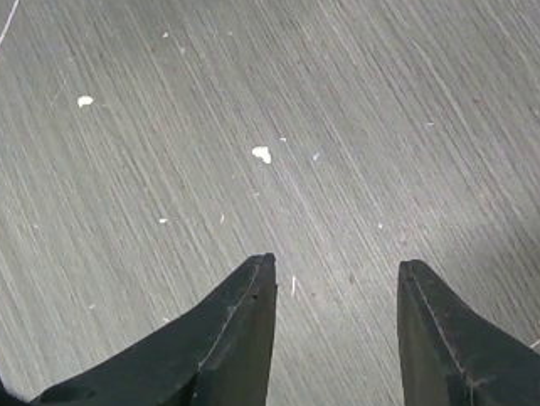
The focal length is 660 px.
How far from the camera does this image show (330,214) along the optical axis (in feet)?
1.01

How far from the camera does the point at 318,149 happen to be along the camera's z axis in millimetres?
312

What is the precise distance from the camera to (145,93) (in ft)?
1.15

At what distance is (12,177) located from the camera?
1.243 feet

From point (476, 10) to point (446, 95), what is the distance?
0.131ft

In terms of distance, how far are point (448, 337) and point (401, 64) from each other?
224mm

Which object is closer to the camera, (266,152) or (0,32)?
(266,152)

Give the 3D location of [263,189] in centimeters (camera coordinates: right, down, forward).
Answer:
(-0.3, -0.7, 32.2)

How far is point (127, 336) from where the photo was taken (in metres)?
0.35

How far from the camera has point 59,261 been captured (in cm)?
36.5

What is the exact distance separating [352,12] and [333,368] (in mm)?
166

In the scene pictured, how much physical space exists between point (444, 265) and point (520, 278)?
0.03 metres

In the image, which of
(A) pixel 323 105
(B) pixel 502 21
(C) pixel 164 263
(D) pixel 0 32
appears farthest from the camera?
(D) pixel 0 32

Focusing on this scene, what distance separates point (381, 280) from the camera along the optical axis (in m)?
0.30

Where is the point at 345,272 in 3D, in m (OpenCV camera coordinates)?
(0.035, 0.032, 0.305)

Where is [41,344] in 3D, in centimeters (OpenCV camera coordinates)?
(-12.1, 7.5, 36.8)

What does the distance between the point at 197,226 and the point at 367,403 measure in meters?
0.12

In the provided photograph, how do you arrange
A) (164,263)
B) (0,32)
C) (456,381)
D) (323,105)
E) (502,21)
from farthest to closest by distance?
(0,32) → (164,263) → (323,105) → (502,21) → (456,381)

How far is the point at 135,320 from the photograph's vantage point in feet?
1.14

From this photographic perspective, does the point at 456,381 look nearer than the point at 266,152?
Yes

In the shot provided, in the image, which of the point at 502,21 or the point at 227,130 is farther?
the point at 227,130

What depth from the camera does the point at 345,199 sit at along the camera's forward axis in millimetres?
307

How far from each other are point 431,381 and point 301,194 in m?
0.23
